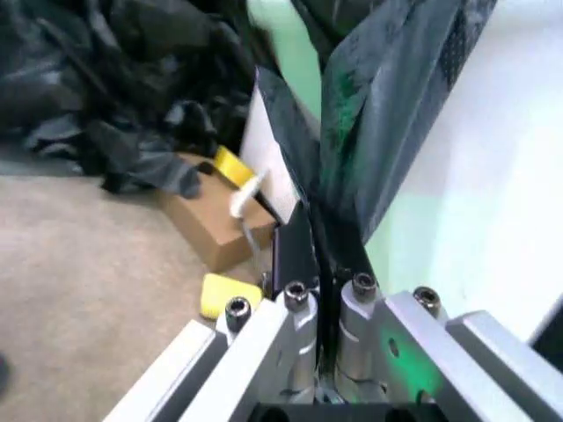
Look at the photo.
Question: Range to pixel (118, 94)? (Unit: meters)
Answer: 0.607

